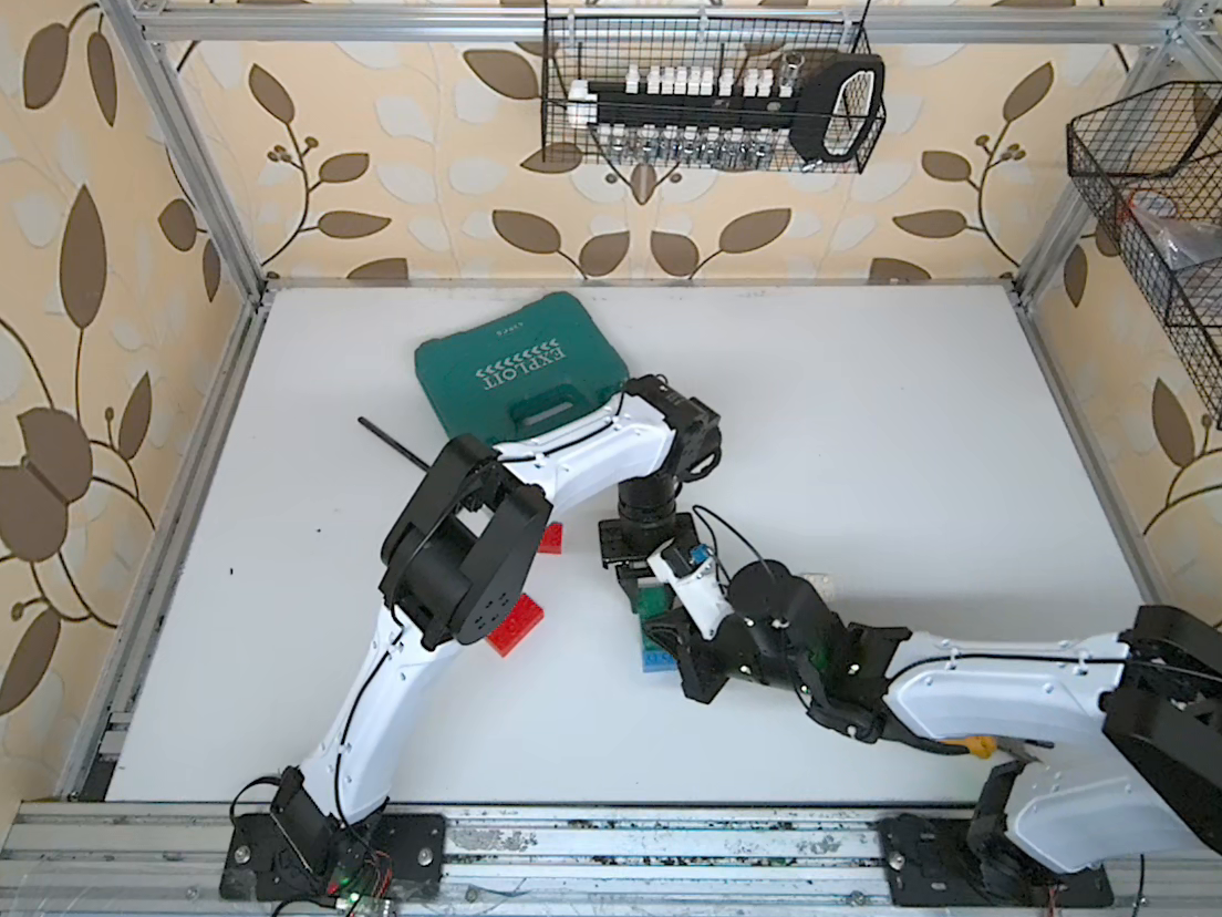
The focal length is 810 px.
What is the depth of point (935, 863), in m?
0.745
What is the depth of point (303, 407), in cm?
111.3
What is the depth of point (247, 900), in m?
0.731
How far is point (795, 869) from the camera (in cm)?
76.0
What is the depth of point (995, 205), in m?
1.152
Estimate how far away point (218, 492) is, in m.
1.029
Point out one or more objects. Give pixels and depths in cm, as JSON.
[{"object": "black allen key", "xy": [418, 461], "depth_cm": 103.5}, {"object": "green plastic tool case", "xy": [529, 370], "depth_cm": 106.5}]
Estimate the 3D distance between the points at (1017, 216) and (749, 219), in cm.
37.8
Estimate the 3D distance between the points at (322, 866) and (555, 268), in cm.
82.1
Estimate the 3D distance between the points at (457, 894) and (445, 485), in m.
0.419
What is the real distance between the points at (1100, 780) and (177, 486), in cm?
104.0
